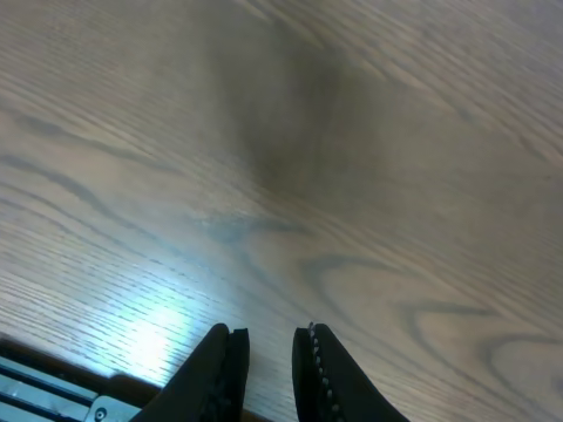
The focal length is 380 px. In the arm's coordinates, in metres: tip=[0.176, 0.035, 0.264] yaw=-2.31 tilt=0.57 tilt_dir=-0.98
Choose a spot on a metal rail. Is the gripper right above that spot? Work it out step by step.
Metal rail: at (35, 381)
Where the gripper would land: (226, 272)
Offset right in the image ≈ -0.160 m
Offset up in the image ≈ -0.092 m
Image right, in the arm's axes = (cos(yaw), sin(yaw)) = (cos(-2.31), sin(-2.31)) = (-0.674, -0.739)
Image up, in the arm's axes = (-sin(yaw), cos(yaw)) = (0.739, -0.674)
Move = offset right × image right + offset up × image up = -0.160 × (-0.674, -0.739) + (-0.092) × (0.739, -0.674) = (0.040, 0.180) m
New position = tip + move = (0.176, 0.035) + (0.040, 0.180) = (0.216, 0.215) m
Distance to move = √(0.040² + 0.180²) = 0.184 m
Lined up (within 0.02 m)? 0.184 ≥ 0.02, so no
